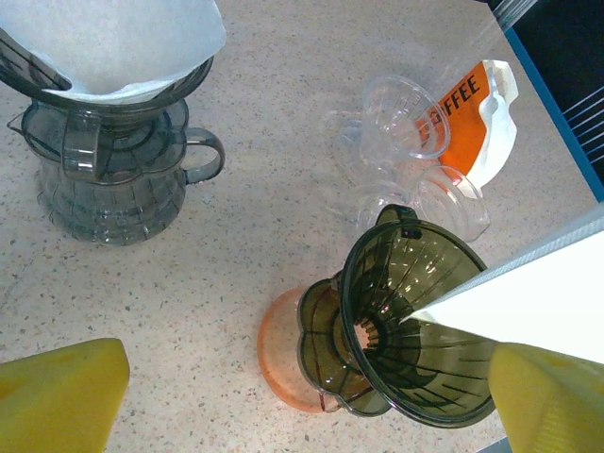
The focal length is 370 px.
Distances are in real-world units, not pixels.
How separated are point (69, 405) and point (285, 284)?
27.1 centimetres

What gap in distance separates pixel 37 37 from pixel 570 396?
0.243 metres

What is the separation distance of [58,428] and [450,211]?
0.456m

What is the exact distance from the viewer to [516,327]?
0.566ft

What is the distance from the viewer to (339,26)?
0.531m

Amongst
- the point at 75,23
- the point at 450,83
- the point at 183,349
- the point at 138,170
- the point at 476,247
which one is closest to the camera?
the point at 75,23

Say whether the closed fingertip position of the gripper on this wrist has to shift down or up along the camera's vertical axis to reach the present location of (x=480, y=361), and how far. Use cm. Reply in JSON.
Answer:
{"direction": "down", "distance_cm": 3.9}

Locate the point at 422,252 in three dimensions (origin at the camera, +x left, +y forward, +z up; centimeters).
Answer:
(-7.3, 22.3, -1.6)

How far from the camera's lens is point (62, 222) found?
0.879ft

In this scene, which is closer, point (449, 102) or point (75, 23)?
point (75, 23)

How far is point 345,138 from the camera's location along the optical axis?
444 mm

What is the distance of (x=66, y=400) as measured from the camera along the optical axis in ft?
0.237

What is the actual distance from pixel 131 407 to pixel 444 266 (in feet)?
0.773

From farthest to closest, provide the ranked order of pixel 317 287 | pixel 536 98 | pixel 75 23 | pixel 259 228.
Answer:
pixel 536 98 → pixel 259 228 → pixel 317 287 → pixel 75 23

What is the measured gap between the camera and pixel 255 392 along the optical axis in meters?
0.294

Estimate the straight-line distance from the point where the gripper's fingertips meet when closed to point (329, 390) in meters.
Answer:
0.144

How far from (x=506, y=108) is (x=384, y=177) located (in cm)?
16.3

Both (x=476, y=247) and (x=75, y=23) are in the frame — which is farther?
(x=476, y=247)

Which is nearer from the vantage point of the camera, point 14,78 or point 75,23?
point 14,78

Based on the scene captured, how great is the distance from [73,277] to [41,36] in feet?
0.562

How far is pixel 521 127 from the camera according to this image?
0.612 meters

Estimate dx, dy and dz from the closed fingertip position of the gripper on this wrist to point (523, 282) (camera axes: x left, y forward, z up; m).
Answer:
(-0.093, 0.062, 0.010)

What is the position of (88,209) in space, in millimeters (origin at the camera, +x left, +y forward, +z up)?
(149, 255, 11)

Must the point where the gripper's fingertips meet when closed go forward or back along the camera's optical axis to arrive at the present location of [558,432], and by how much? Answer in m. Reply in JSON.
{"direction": "back", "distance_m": 0.024}

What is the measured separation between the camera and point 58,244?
0.928ft

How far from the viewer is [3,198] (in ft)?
0.921

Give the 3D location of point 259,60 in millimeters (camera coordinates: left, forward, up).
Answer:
(52, 443, 200)
